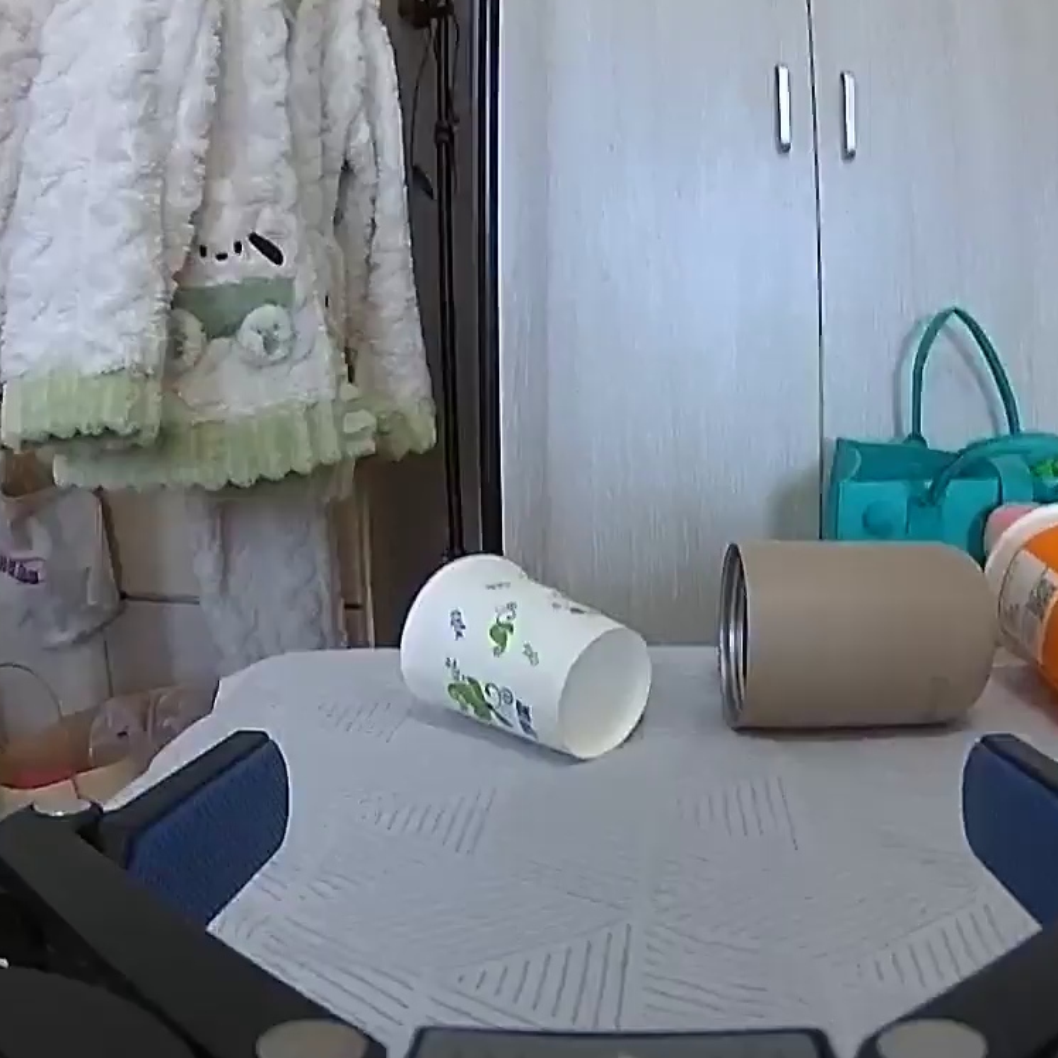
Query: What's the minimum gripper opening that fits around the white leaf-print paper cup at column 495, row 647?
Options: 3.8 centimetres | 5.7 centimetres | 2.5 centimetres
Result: 5.7 centimetres
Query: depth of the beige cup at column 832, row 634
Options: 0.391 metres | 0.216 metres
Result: 0.391 metres
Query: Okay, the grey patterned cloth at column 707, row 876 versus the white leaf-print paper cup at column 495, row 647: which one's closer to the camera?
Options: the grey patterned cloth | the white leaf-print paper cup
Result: the grey patterned cloth
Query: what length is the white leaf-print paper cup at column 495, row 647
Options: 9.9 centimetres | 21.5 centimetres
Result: 9.9 centimetres
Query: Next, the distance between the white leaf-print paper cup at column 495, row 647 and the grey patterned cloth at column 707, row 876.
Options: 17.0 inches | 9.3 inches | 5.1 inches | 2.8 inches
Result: 5.1 inches
